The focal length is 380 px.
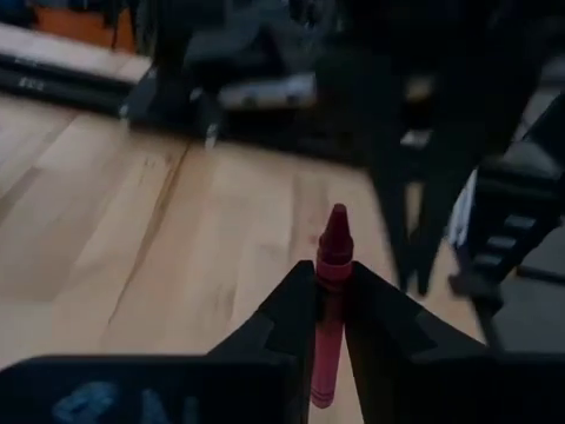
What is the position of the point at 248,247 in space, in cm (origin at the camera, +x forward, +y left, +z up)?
(38.5, 3.3, -3.6)

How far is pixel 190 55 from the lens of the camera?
0.501 feet

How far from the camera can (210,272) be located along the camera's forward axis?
1.161 feet

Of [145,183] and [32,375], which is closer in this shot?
[32,375]

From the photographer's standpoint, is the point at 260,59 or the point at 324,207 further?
the point at 324,207

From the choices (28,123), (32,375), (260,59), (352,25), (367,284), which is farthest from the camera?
(28,123)

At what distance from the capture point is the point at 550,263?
1836 millimetres

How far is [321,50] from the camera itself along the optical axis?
136mm

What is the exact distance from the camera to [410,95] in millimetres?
126

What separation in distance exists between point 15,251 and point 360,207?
0.353m

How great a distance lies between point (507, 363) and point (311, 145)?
496 millimetres

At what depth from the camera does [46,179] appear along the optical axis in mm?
397

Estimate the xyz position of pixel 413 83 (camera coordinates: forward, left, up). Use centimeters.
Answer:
(12.5, -4.4, 4.3)

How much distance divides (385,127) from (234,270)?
26.1 centimetres

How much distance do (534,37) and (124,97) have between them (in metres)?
0.496

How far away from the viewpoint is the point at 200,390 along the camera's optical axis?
0.114 ft

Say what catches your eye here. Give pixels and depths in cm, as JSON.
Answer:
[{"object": "red crayon", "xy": [330, 283], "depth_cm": 9.3}]

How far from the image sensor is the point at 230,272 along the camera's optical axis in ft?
1.176
